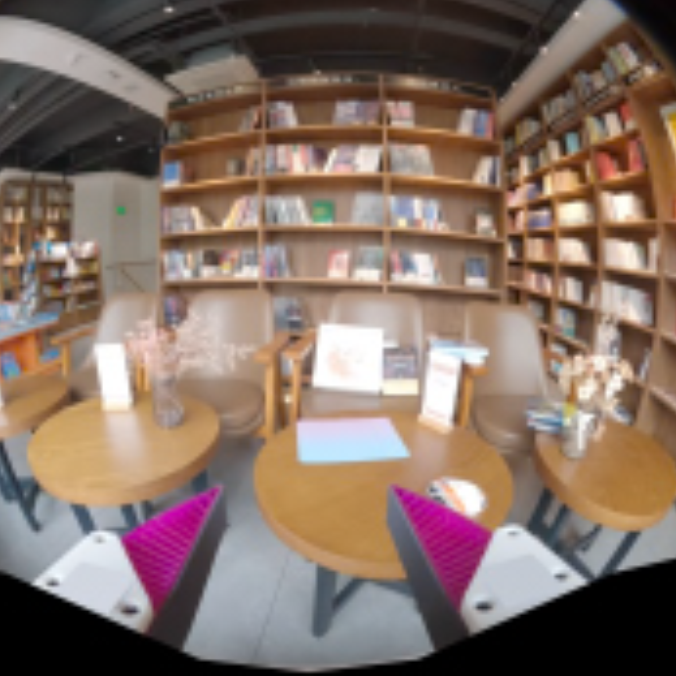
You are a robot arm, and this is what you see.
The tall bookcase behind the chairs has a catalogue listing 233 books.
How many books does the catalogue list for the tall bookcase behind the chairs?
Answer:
The catalogue lists 233 books for that bookcase.
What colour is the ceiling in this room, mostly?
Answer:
The ceiling is mostly black or very dark.
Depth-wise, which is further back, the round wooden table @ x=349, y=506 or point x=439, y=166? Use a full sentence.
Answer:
Looking at the round wooden table @ x=349, y=506 and point x=439, y=166, the one further back is point x=439, y=166.
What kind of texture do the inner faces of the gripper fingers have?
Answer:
Parallel ridges.
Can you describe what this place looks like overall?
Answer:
It looks like a bookshop or library reading area, with tall wooden shelves of books along the walls. Round wooden tables and cushioned chairs stand in front of the shelves, and some tables hold vases of dried flowers and small standing signs. Two gripper fingers with magenta inner faces reach in from the bottom.
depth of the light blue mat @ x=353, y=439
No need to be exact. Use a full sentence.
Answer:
The light blue mat @ x=353, y=439 is at a depth of 83 cm.
